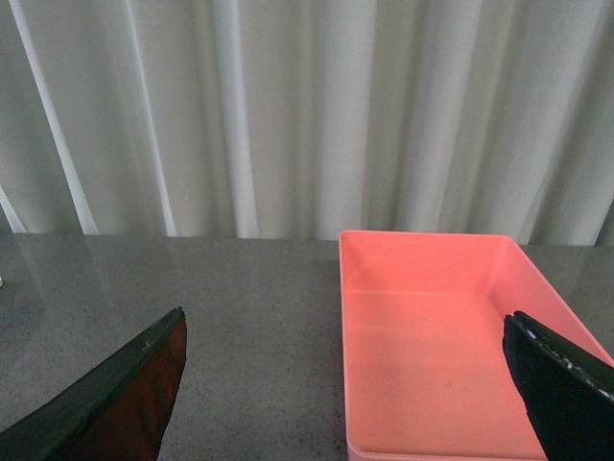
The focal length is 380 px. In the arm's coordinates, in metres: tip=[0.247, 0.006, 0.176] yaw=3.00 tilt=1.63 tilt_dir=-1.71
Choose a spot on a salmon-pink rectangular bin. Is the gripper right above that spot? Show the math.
Salmon-pink rectangular bin: at (432, 394)
Going straight down, the gripper lands: below the image
Gap right in the image ≈ 0.128 m
Gap up in the image ≈ 0.226 m
Image right, in the arm's axes = (cos(yaw), sin(yaw)) = (cos(3.00), sin(3.00)) = (-0.990, 0.141)
Image up, in the arm's axes = (-sin(yaw), cos(yaw)) = (-0.141, -0.990)
Move = gap right · image right + gap up · image up = 0.128 · (-0.990, 0.141) + 0.226 · (-0.141, -0.990) = (-0.159, -0.206) m
New position = tip + move = (0.247, 0.006) + (-0.159, -0.206) = (0.088, -0.200) m
Length of the move = √((-0.159)² + (-0.206)²) = 0.260 m
Lined up (within 0.02 m)? 0.260 ≥ 0.02, so no
